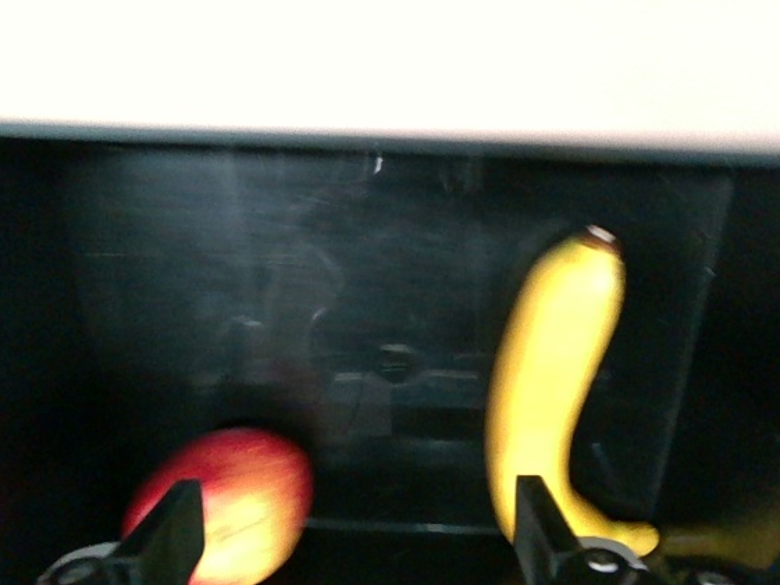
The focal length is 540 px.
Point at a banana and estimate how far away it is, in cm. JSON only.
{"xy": [563, 318], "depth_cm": 23.7}
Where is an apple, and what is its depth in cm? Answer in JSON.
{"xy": [255, 474], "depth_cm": 25.7}
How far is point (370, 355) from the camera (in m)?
0.28
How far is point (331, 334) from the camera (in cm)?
28.1
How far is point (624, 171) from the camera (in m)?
0.25
